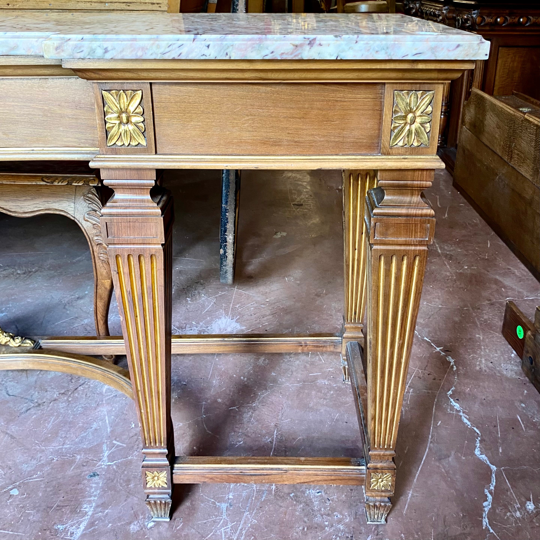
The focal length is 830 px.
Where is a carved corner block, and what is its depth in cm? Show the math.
Location: (124, 118)
Opposite edges: (116, 82), (132, 154)
Size in pixels = sqrt((132 - 116)^2 + (154 - 82)^2) = 74 px
Real size: about 11.8 cm
Distance from the camera = focal length * real size / size in pixels = 830 * 11.8 / 74 = 132.4 cm
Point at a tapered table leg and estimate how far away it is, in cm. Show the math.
Location: (144, 315)
Opposite edges: (133, 171), (163, 520)
Size in pixels = sqrt((163 - 133)^2 + (520 - 171)^2) = 350 px
Real size: about 62.8 cm
Distance from the camera = focal length * real size / size in pixels = 830 * 62.8 / 350 = 148.9 cm
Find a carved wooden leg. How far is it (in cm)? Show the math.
Location: (391, 316)
Opposite edges: (374, 521), (404, 170)
Size in pixels = sqrt((404 - 374)^2 + (521 - 170)^2) = 352 px
Real size: about 62.7 cm
Distance from the camera = focal length * real size / size in pixels = 830 * 62.7 / 352 = 147.8 cm
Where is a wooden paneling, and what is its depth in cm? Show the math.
Location: (267, 118)
Opposite edges: (154, 116), (379, 118)
Size in pixels = sqrt((379 - 154)^2 + (118 - 116)^2) = 225 px
Real size: about 36.4 cm
Distance from the camera = focal length * real size / size in pixels = 830 * 36.4 / 225 = 134.3 cm
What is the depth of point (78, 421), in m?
1.951
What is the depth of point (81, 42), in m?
1.257
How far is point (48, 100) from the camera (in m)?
1.391
